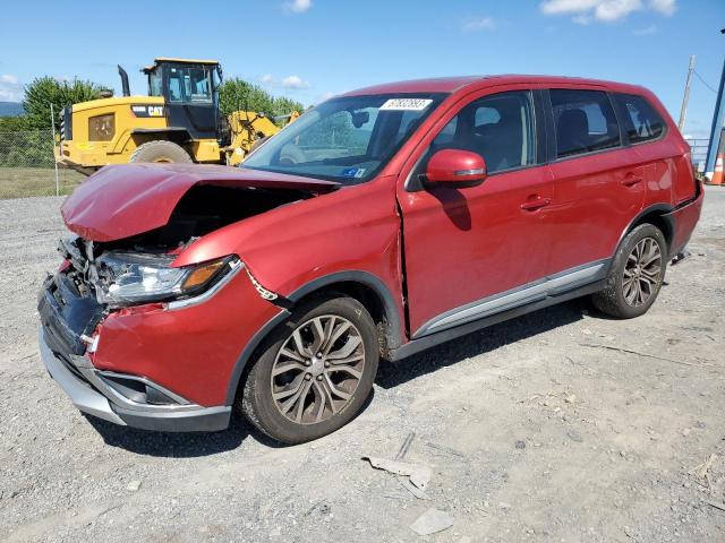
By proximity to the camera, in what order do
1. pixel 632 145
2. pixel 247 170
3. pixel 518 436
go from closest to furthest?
pixel 518 436 < pixel 247 170 < pixel 632 145

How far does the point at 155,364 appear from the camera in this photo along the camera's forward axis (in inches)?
101

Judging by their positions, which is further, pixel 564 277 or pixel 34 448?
pixel 564 277

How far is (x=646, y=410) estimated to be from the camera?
3.41 m

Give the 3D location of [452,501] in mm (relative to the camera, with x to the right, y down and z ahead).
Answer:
(397, 1016, 2617)

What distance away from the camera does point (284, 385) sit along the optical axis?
3.02m

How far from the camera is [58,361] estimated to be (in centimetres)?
305

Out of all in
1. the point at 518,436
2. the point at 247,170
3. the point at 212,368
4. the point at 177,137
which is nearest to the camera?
the point at 212,368

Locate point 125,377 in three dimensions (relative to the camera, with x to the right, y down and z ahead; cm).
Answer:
(-104, 46, 260)

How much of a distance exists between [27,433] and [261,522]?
1519 millimetres

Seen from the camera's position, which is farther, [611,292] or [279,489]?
[611,292]

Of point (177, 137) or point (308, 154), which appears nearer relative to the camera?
point (308, 154)

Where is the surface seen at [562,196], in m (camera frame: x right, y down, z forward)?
(1.33, -0.50, 3.94)

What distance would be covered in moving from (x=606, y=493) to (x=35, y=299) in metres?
4.91

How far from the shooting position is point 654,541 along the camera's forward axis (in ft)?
7.77

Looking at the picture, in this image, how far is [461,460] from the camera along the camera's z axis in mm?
2924

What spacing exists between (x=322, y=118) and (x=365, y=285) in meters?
1.65

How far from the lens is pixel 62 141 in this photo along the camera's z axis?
14320 millimetres

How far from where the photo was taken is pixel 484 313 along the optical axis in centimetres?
370

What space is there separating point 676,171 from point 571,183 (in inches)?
57.1

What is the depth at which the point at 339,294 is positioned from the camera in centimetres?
305

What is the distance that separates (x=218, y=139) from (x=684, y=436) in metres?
13.7

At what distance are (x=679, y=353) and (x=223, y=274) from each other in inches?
131
